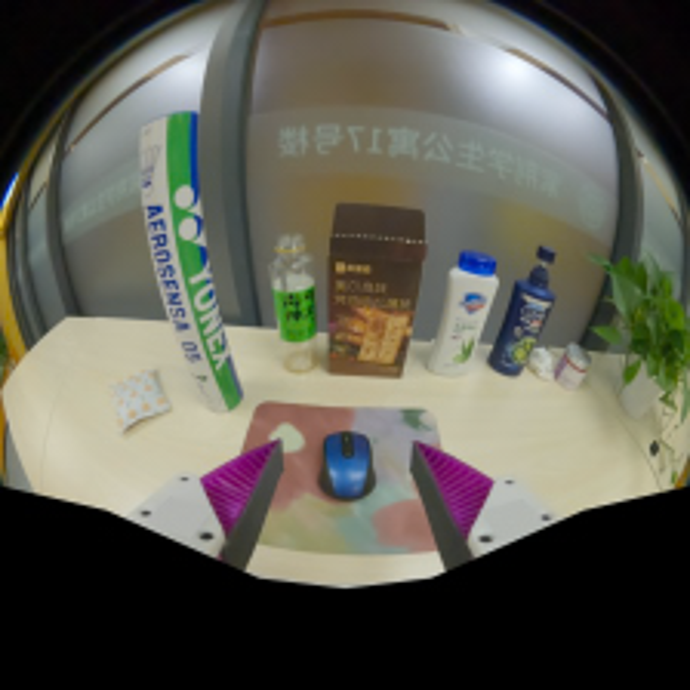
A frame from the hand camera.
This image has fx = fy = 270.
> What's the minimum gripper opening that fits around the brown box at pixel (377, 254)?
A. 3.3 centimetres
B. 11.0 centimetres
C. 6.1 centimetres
B
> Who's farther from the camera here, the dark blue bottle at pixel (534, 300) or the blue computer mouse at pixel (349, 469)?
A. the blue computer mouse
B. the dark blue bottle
B
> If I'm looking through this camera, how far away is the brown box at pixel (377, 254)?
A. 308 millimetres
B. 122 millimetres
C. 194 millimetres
A
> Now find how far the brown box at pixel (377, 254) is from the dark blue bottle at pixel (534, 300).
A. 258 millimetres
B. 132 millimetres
A
